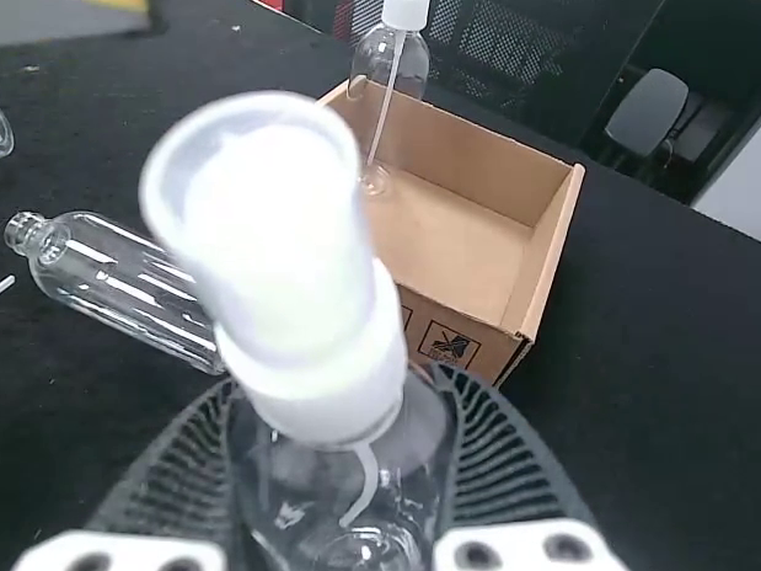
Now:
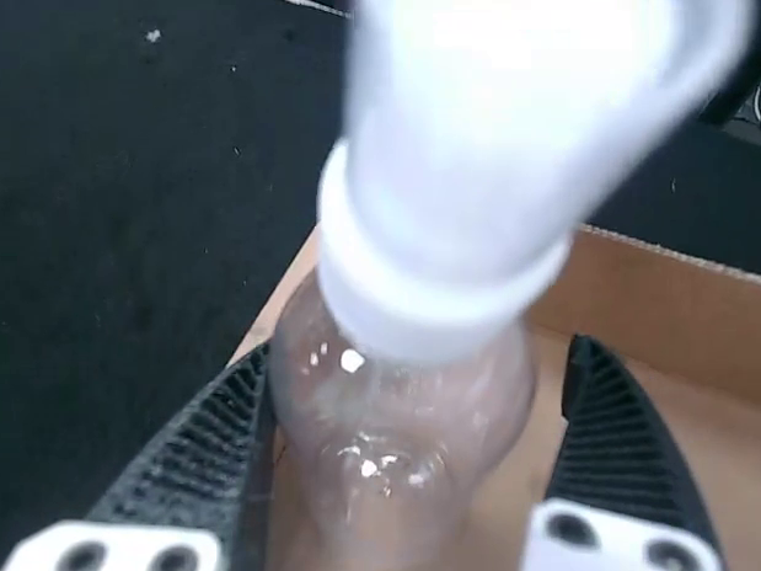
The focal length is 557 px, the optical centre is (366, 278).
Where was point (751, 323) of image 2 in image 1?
[512, 151]
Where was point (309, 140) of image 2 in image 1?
[306, 63]
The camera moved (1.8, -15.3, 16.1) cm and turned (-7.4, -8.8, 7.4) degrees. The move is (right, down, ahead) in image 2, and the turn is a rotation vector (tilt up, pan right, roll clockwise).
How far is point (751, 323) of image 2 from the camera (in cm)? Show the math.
Match in image 1: (512, 151)
Lens distortion: small
With the camera's turn undone = (512, 151) rotated by (7.4, 8.8, -7.4) degrees = (592, 38)
Disparity in y = 38 - 323 = -285 px
Pixels from centre = 38 - 278 = -240 px
Depth = (focal length · move down - pixels from centre · move ahead) / disparity = (557 · (-15.3) - (-240) · 16.1) / (-285) = (-8522.1 - (-3864)) / (-285) = -4658.1 / (-285) = 16.3 cm
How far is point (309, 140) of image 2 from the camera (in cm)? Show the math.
Match in image 1: (306, 63)
Lens distortion: small
With the camera's turn undone = (306, 63) rotated by (7.4, 8.8, -7.4) degrees = (357, -17)
Disparity in y = -17 - 140 = -157 px
Pixels from centre = -17 - 278 = -295 px
Depth = (focal length · move down - pixels from centre · move ahead) / disparity = (557 · (-15.3) - (-295) · 16.1) / (-157) = (-8522.1 - (-4749.5)) / (-157) = -3772.6 / (-157) = 24.0 cm
